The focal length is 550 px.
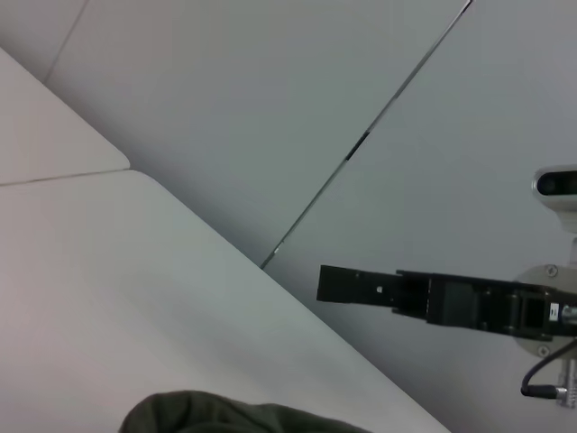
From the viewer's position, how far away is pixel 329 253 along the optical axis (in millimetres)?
694

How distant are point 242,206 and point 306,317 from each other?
6.65 inches

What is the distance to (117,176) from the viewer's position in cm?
63.4

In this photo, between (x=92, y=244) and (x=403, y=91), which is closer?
(x=92, y=244)

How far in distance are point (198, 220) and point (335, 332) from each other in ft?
0.737

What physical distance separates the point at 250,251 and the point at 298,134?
164mm

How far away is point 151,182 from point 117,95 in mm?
140

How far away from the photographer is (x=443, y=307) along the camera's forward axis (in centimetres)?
26.2

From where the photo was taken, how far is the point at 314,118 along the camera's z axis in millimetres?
668

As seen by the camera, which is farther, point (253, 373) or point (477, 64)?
point (477, 64)

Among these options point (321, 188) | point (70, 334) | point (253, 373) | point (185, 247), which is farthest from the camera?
point (321, 188)

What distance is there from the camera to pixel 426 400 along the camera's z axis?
687mm

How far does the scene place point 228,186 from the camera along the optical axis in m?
0.711

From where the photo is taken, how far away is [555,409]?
0.652 metres

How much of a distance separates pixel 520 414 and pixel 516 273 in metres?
0.174

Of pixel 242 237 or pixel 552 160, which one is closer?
pixel 552 160

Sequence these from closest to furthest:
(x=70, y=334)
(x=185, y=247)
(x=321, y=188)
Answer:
(x=70, y=334) → (x=185, y=247) → (x=321, y=188)

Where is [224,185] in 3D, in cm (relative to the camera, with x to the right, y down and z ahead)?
(-7.6, -4.5, 71.3)

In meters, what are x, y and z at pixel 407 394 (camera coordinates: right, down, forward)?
(0.146, 0.203, 0.643)

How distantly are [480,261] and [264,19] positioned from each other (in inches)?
15.14

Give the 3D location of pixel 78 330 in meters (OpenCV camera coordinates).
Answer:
(-0.146, 0.079, 0.396)

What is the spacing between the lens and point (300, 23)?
0.650m

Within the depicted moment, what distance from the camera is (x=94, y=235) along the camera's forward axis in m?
0.505
